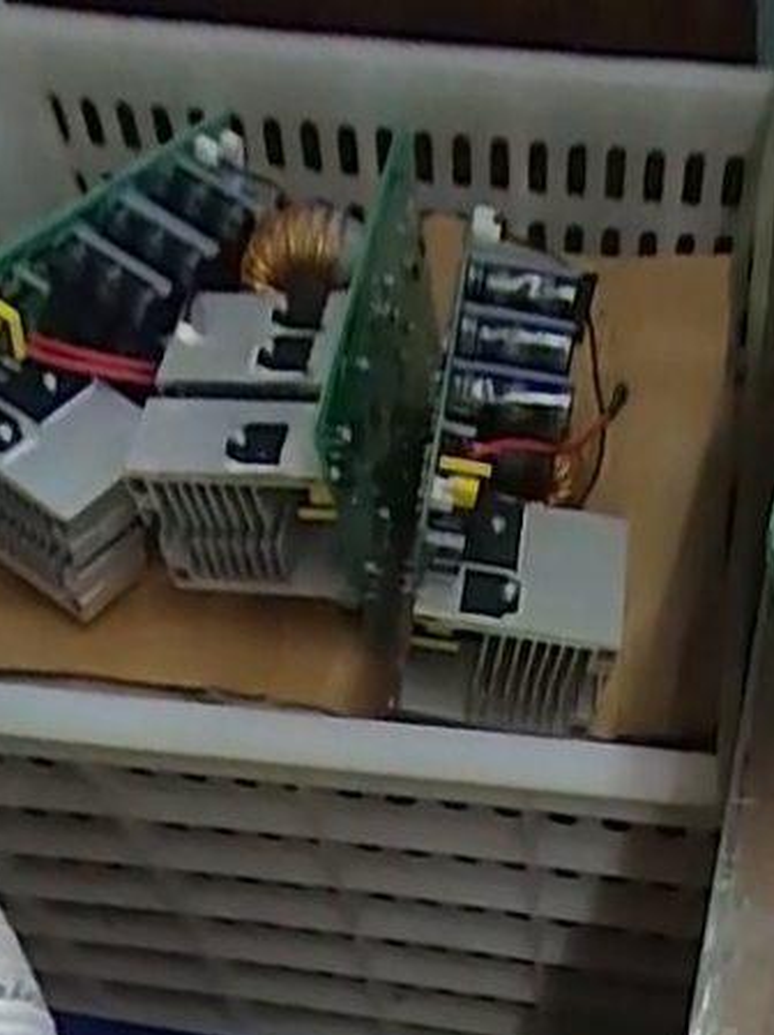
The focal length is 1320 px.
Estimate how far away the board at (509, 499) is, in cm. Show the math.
Opposite edges: (556, 256), (502, 730)
Physical size ~ 17.5 cm
Apparent size = sqrt((556 - 502)**2 + (730 - 256)**2) = 477 px
Distance from the camera = focal length * physical size / apparent size = 1320 * 17.5 / 477 = 48.4 cm
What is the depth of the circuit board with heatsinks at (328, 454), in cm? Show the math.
Opposite edges: (398, 136), (328, 600)
Physical size ~ 17.9 cm
Apparent size = sqrt((398 - 328)**2 + (600 - 136)**2) = 469 px
Distance from the camera = focal length * physical size / apparent size = 1320 * 17.9 / 469 = 50.4 cm
